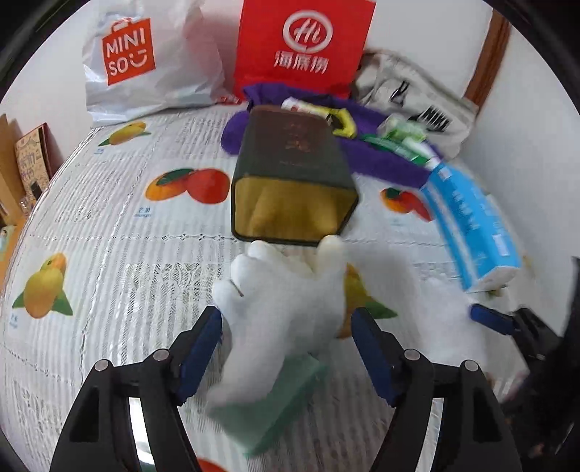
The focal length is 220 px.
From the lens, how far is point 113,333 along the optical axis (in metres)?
0.106

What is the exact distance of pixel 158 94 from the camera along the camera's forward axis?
228 mm

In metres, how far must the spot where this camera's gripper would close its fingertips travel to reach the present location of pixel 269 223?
0.060

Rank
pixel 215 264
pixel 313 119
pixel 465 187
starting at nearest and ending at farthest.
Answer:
1. pixel 215 264
2. pixel 313 119
3. pixel 465 187

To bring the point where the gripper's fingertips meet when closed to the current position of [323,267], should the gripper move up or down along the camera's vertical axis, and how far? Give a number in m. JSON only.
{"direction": "up", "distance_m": 0.025}

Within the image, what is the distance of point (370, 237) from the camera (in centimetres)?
19.4

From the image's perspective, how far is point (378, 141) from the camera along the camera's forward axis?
0.953 ft

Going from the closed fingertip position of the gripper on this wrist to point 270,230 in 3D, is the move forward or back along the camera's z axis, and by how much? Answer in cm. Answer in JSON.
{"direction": "forward", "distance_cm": 2.8}

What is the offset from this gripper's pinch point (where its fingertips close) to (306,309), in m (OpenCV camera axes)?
(0.011, -0.004, -0.013)

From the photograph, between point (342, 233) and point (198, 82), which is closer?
point (342, 233)

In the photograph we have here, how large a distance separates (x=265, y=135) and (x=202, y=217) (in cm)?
8.1

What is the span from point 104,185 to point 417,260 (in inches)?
13.13

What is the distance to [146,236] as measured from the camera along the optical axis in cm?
15.1

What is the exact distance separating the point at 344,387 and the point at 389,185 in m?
0.238

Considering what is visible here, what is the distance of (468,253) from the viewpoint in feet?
0.592

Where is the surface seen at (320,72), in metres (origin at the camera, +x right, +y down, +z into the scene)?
(0.064, -0.332, 0.310)

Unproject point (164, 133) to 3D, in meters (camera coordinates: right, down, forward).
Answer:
(-0.165, -0.162, 0.237)

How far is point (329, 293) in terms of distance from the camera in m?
0.127

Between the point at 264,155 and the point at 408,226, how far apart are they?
6.83 inches

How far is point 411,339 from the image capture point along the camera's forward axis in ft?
0.467

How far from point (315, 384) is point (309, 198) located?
0.112 m

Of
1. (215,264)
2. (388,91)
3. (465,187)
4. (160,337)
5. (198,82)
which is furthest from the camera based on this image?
(388,91)

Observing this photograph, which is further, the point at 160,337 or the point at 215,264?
the point at 215,264

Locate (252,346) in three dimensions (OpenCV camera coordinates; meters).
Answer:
(-0.016, 0.046, 0.102)

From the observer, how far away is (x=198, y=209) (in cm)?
17.6

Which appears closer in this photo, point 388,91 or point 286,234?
point 286,234

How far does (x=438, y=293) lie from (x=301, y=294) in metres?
0.146
